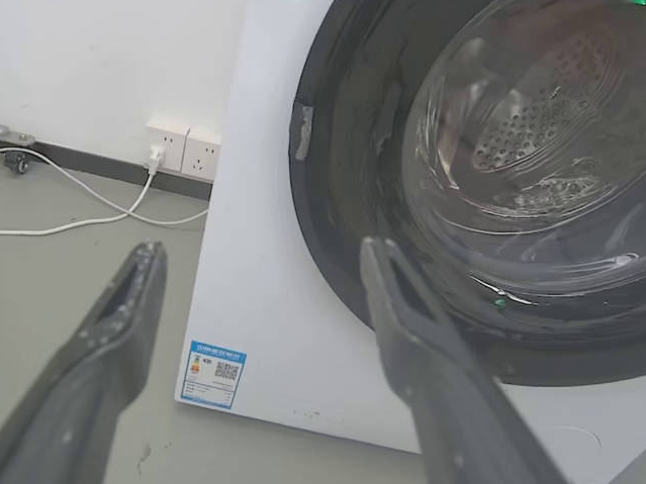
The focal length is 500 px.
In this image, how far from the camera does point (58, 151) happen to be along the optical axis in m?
1.138

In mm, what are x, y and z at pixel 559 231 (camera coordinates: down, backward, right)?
(-11, -530, 241)

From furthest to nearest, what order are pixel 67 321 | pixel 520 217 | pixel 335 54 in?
pixel 67 321 > pixel 520 217 > pixel 335 54

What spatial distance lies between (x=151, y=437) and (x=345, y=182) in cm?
44.9

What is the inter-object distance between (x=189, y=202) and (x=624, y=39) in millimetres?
944

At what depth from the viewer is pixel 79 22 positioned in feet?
3.179

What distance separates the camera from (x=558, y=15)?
0.410m

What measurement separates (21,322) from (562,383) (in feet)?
2.465

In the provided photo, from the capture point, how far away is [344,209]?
455mm

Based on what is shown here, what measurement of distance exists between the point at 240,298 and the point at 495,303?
268 millimetres

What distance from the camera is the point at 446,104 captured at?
453mm

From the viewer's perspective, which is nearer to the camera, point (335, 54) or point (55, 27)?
point (335, 54)

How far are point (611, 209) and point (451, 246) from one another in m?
0.161

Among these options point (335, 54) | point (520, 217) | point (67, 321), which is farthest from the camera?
point (67, 321)

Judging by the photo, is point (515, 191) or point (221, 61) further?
point (221, 61)

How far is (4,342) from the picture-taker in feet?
2.318

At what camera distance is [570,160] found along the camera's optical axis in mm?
495

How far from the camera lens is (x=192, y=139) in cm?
109.5

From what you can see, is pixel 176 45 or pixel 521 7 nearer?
pixel 521 7

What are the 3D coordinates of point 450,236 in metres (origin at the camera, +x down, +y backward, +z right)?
(-0.006, -0.512, 0.126)

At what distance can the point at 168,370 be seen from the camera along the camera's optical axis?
0.744 meters

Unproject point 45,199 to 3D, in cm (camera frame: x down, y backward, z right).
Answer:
(-9.3, -103.5, -61.0)

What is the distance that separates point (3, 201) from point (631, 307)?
1098mm
